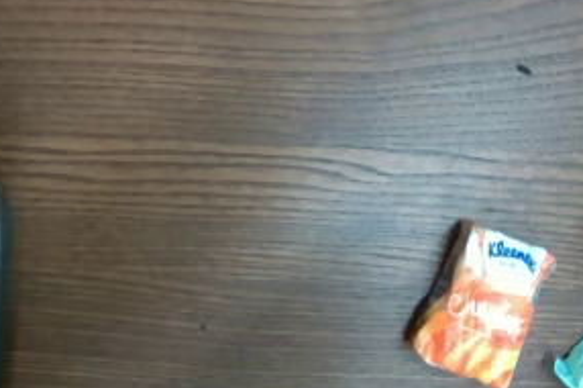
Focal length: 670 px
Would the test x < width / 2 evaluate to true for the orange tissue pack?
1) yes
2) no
2
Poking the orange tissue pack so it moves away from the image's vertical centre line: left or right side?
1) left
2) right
1
